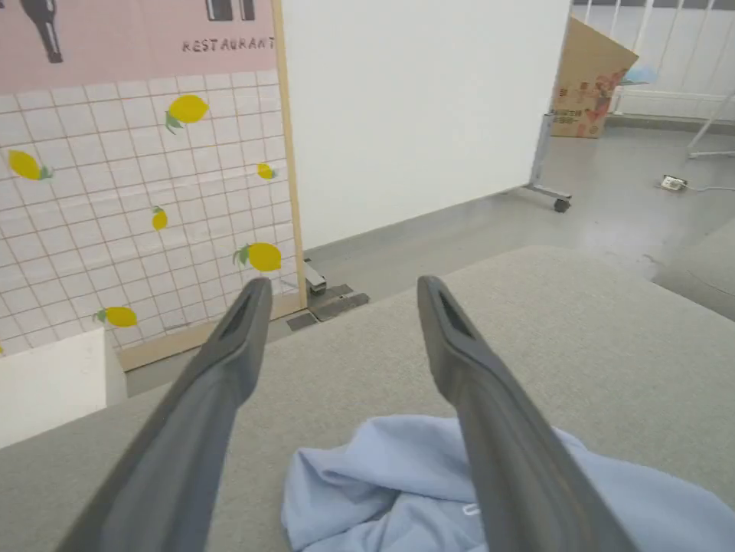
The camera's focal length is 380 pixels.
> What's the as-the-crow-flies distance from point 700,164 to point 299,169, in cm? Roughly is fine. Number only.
245
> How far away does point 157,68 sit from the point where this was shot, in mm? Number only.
592
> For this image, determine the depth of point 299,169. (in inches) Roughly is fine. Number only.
41
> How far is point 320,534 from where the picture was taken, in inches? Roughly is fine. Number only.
10
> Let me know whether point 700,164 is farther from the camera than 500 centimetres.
Nope.
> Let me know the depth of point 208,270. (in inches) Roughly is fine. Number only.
33
